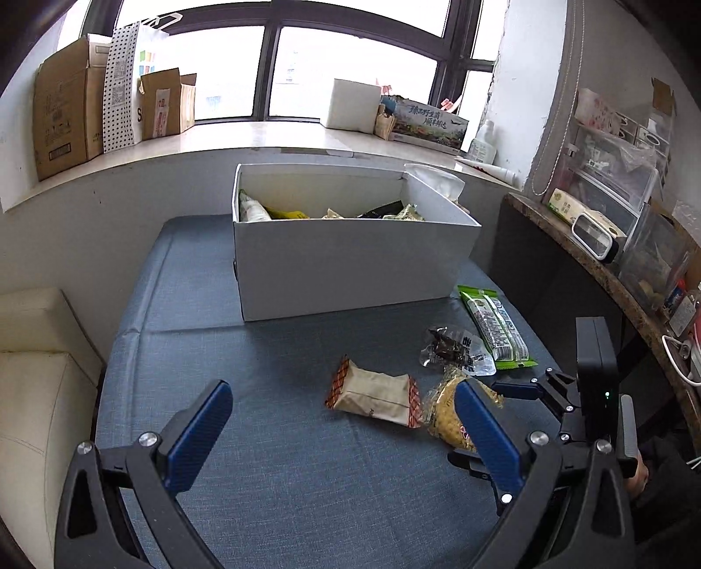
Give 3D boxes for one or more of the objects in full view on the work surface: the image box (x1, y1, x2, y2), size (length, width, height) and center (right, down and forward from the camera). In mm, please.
beige snack package: [325, 356, 421, 428]; [84, 46, 19]; [24, 101, 229] mm

